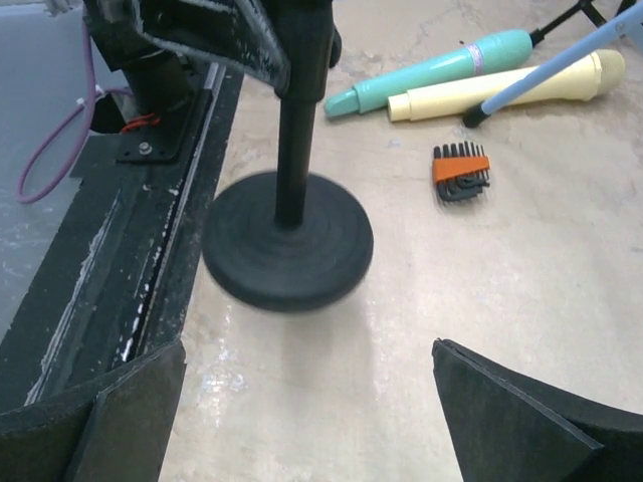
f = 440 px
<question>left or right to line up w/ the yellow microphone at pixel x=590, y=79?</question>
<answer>Right.</answer>
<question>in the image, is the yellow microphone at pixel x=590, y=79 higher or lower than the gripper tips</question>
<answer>Higher.</answer>
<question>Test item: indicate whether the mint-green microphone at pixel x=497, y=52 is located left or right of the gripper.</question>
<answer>Right.</answer>
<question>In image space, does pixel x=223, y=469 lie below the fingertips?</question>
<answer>Yes.</answer>
